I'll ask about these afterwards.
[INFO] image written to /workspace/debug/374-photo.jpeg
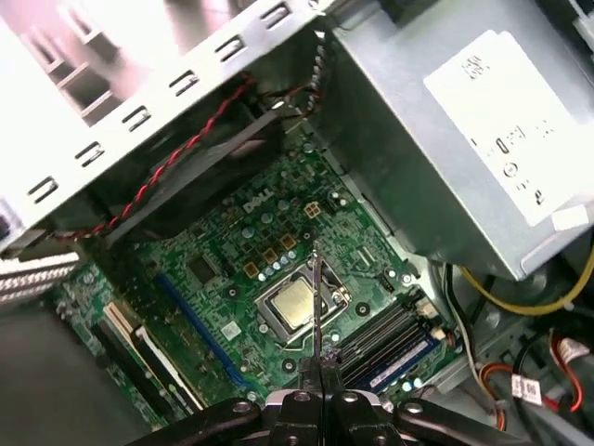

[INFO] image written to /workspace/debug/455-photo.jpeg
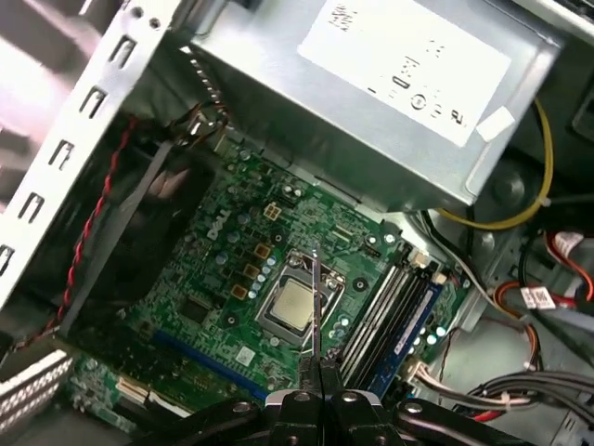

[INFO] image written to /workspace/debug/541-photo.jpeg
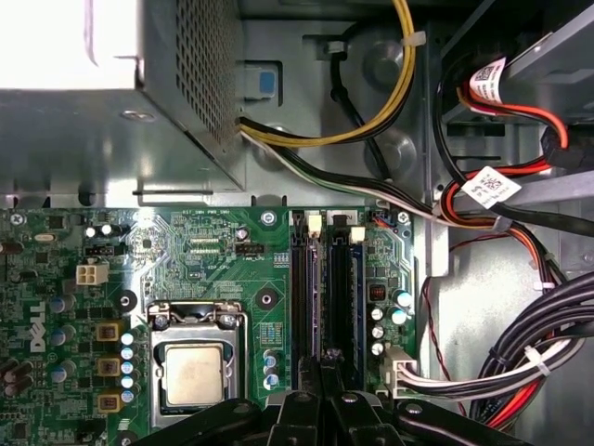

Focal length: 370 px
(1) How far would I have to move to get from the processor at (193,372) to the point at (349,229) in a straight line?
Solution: 4.3 inches.
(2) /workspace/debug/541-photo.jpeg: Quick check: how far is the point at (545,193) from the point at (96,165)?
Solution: 5.8 inches.
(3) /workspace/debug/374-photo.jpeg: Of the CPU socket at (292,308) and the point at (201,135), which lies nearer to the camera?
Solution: The point at (201,135).
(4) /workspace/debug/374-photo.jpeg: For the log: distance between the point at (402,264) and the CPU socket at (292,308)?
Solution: 3.8 inches.
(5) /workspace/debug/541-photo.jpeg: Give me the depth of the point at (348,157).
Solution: 8.3 inches.
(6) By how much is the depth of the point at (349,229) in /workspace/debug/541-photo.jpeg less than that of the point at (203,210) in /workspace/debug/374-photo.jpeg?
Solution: 2.2 inches.
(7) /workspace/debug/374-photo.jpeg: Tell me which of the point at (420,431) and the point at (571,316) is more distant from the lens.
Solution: The point at (571,316).
